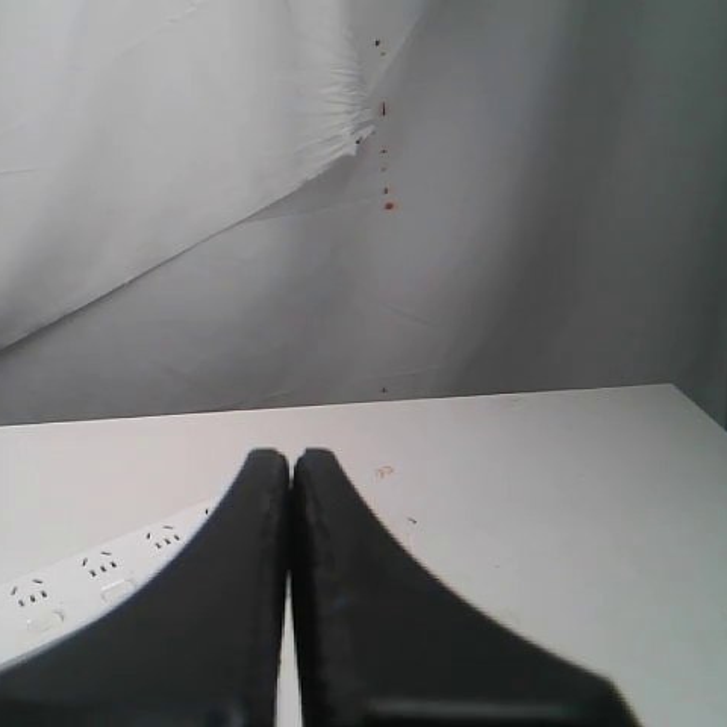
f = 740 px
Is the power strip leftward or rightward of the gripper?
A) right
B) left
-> B)
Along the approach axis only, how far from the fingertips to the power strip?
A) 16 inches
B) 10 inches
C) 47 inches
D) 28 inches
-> B)
